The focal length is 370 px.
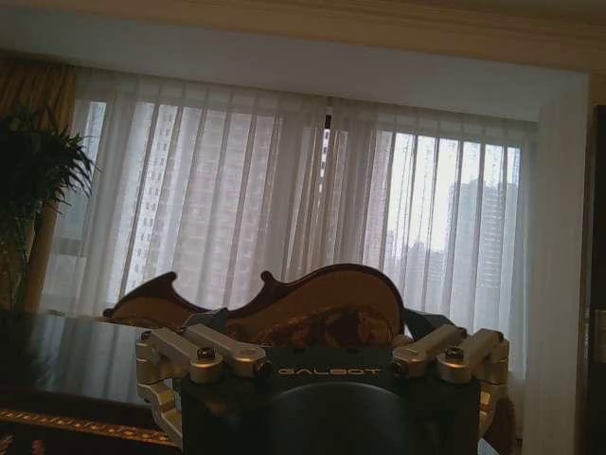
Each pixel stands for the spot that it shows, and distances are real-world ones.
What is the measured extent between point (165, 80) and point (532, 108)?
8.868 ft

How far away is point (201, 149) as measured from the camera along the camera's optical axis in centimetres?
287.4

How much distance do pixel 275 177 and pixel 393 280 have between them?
1179mm

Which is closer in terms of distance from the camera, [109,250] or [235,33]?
[235,33]

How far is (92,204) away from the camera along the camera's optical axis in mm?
2827

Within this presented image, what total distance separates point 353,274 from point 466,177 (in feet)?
4.565

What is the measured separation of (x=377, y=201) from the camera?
2851mm

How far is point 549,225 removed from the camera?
213.2 cm

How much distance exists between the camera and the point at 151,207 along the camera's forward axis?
2819 mm

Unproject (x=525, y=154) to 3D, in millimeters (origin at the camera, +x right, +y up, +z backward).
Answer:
(1771, 582, -2884)

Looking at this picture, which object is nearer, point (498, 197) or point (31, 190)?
point (31, 190)

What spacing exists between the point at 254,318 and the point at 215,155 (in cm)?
139.0

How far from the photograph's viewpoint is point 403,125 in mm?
2924

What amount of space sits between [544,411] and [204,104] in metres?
3.012

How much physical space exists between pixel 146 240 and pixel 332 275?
1.509 meters

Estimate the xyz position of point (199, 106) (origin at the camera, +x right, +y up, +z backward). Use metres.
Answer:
(-0.790, 0.967, -2.915)

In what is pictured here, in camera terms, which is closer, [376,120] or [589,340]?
[589,340]

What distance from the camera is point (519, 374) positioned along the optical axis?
2.657 m

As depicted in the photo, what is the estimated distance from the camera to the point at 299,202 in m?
2.829

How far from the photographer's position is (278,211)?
281.8 centimetres

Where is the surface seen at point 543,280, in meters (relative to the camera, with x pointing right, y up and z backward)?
(1.415, -0.294, -2.133)
